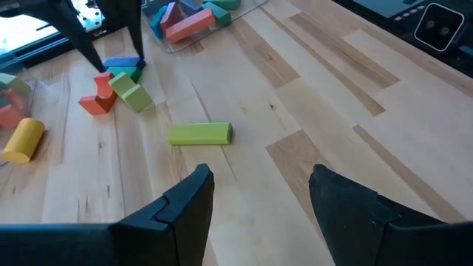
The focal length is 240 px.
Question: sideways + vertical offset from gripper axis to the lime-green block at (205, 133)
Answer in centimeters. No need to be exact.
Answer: 5cm to the left, 4cm down.

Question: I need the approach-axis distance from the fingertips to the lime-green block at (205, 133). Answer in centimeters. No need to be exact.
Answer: 16cm.

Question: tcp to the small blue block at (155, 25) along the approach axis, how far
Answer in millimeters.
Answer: 370mm.

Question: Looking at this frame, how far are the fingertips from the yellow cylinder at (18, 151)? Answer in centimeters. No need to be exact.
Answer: 36cm.

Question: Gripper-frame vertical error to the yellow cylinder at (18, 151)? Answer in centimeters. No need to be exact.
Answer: 7cm down.

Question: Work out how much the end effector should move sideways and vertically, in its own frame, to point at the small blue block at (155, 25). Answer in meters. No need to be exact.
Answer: 0.16m to the left, 0.10m up.

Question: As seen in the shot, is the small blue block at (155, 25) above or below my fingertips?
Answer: Above.

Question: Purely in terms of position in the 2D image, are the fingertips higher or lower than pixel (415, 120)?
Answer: Lower.

